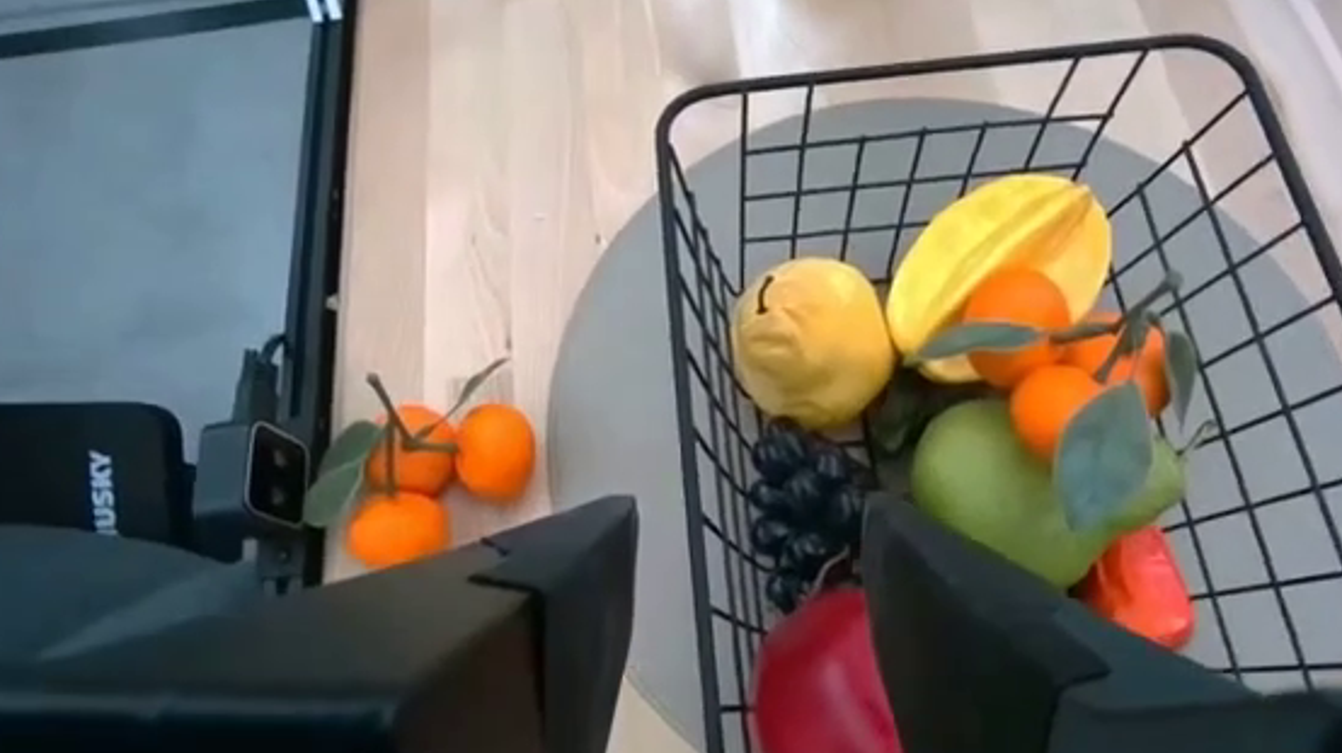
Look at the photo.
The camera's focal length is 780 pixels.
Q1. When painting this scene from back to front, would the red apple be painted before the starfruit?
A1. no

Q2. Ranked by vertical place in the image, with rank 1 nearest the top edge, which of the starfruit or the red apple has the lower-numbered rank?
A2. the starfruit

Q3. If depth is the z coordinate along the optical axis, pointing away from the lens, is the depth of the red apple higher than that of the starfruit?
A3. no

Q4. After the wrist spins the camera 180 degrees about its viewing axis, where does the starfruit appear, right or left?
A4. left

